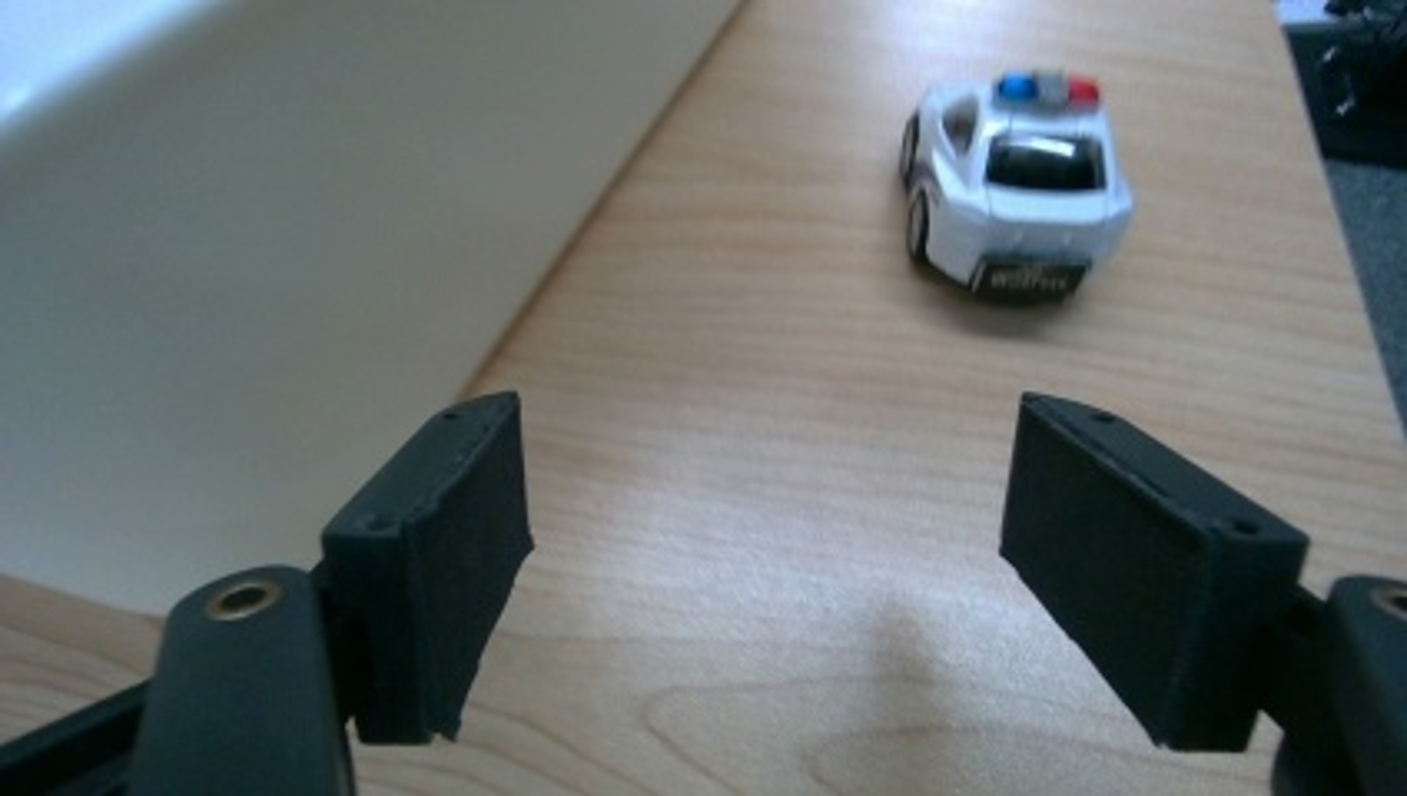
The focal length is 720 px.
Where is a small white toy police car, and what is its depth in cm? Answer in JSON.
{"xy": [1010, 167], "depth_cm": 14.6}
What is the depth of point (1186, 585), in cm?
6.6
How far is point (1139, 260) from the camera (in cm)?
17.2
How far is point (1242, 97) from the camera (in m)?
0.202
